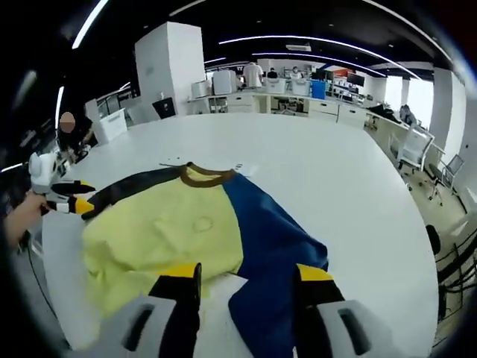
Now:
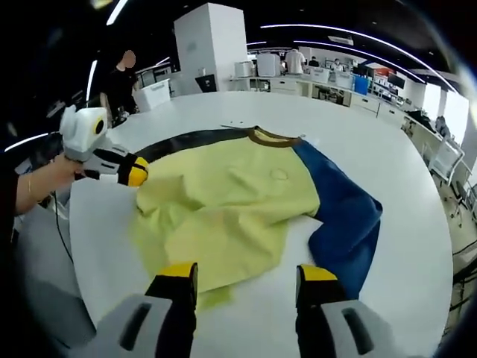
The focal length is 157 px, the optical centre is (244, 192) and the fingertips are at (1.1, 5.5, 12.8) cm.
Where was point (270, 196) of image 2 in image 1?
[189, 253]
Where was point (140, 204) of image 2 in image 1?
[86, 265]
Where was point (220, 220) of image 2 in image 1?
[142, 284]
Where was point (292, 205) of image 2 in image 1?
[212, 263]
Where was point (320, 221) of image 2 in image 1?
[244, 279]
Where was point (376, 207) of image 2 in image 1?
[316, 254]
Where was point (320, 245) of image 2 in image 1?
[239, 309]
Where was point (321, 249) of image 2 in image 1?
[241, 314]
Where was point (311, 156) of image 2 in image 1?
[242, 194]
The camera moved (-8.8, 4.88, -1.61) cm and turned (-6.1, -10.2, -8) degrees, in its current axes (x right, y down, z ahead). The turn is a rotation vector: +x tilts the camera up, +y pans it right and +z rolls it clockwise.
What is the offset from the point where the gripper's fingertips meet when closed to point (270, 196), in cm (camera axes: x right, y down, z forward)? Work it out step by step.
Match in image 1: (189, 253)
Lens distortion: too large to triangulate
Depth ≈ 23.5 cm
Right of the camera = (x − centre x) × depth / focal length = (270 − 244) × 23.5 / 157 = 3.9 cm
Down from the camera = (y − centre y) × depth / focal length = (196 − 192) × 23.5 / 157 = 0.6 cm
From the fingertips = (right, down, depth) − fingertips = (3.9, 0.6, 23.5) − (1.1, 5.5, 12.8) = (2.8, -4.9, 10.7) cm
Between the fingers? no
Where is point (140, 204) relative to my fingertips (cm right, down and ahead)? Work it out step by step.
Match in image 1: (86, 265)
Lens distortion: too large to triangulate
Depth ≈ 21.3 cm
Right of the camera ≈ -16.9 cm
Down from the camera ≈ 2.0 cm
From the fingertips = (right, down, depth) − fingertips = (-16.9, 2.0, 21.3) − (1.1, 5.5, 12.8) = (-18.0, -3.5, 8.5) cm
Between the fingers? no
